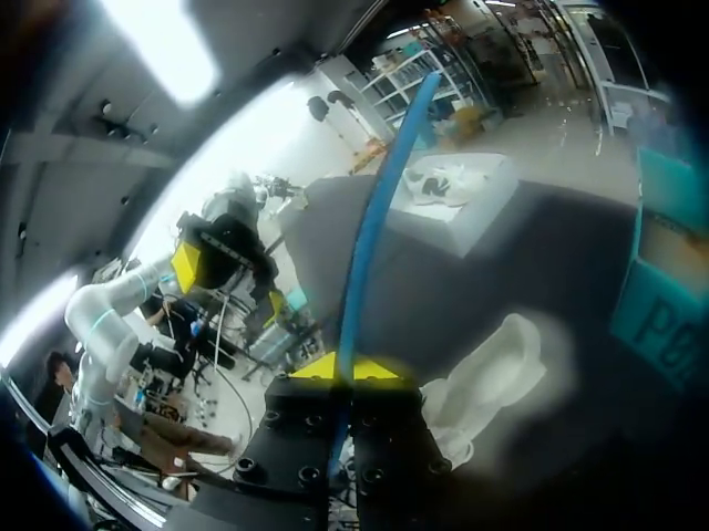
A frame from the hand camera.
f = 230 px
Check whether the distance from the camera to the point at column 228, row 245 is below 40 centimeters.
Yes
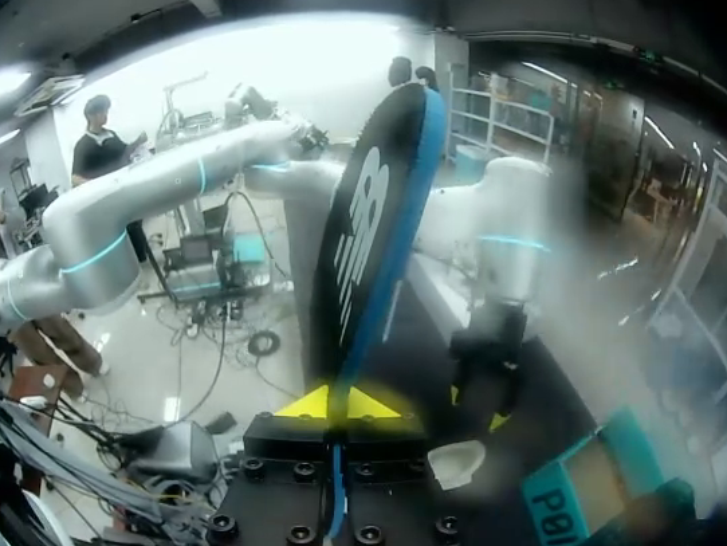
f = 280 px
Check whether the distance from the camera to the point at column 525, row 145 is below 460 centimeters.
Yes
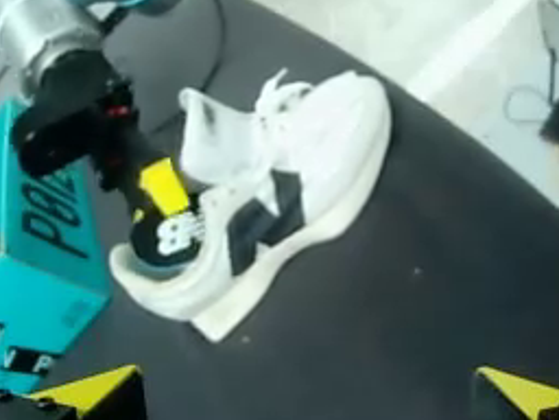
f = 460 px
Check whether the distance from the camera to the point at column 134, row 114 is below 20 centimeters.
No
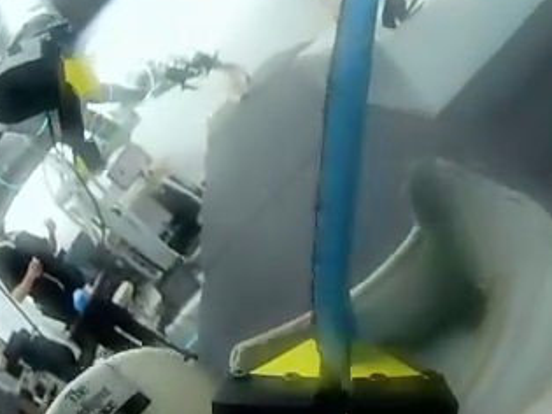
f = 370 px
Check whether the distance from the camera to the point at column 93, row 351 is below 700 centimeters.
Yes
